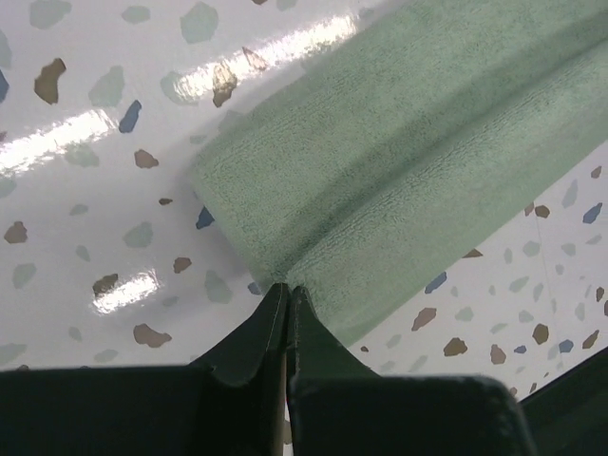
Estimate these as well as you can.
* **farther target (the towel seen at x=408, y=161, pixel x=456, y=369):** Pixel x=456, y=369
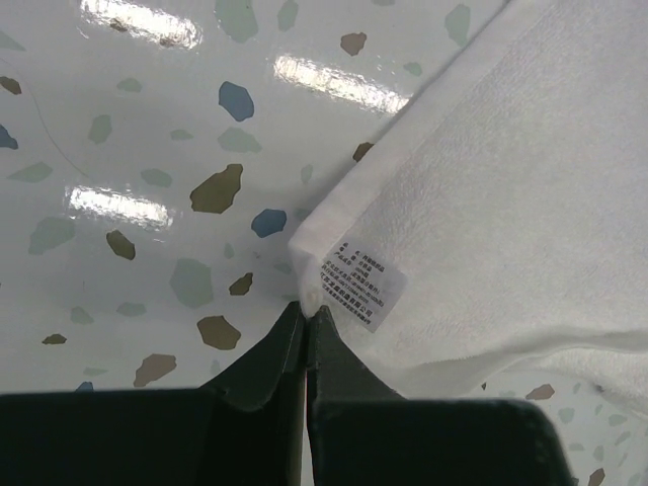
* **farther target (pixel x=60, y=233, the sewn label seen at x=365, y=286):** The sewn label seen at x=365, y=286
